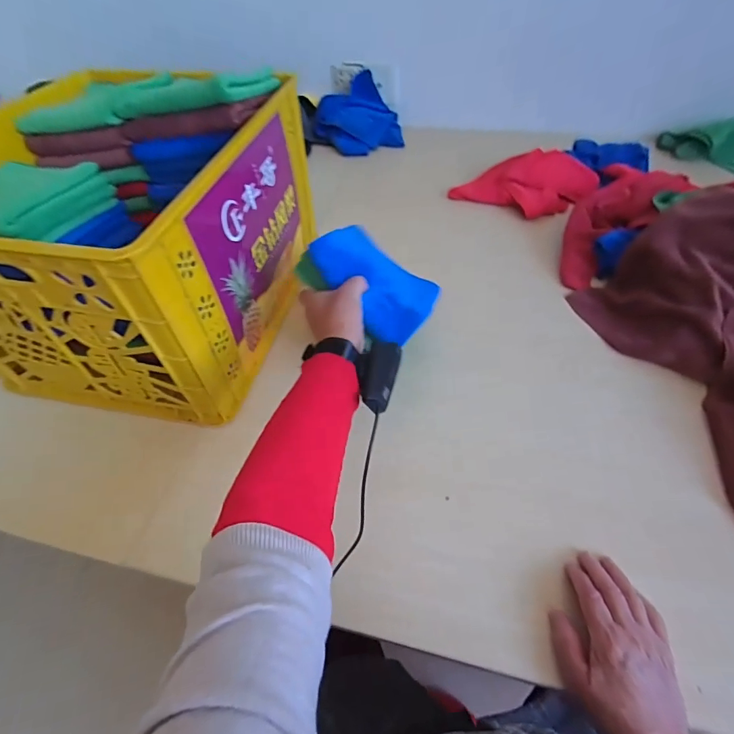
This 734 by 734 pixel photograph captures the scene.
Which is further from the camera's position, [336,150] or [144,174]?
[336,150]

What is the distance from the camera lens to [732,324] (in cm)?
59.9

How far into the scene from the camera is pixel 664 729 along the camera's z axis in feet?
1.104

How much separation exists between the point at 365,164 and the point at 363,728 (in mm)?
1153

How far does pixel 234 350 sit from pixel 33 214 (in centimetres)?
27.3

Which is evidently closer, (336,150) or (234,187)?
(234,187)

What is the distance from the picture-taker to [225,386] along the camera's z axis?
555 mm

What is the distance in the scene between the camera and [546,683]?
38.2 centimetres

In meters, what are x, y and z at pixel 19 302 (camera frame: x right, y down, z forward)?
(-0.387, -0.072, 0.463)

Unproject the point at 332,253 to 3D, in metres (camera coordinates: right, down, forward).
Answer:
(-0.043, -0.143, 0.521)

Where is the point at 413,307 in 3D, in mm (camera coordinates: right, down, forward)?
(64, -81, 565)

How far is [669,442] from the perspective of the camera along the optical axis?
1.740 ft

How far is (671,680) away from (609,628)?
0.061m

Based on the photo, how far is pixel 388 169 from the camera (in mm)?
1079

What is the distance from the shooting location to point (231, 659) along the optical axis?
0.647 feet

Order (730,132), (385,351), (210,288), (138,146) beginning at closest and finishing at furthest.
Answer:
(385,351) < (210,288) < (138,146) < (730,132)

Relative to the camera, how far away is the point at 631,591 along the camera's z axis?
40.3cm

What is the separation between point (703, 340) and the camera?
585 mm

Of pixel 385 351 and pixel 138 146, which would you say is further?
pixel 138 146

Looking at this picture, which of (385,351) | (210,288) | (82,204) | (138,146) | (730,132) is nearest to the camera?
(385,351)

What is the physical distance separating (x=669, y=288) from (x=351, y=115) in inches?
38.09

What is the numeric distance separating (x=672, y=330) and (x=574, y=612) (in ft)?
1.454

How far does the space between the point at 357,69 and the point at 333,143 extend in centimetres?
22.8
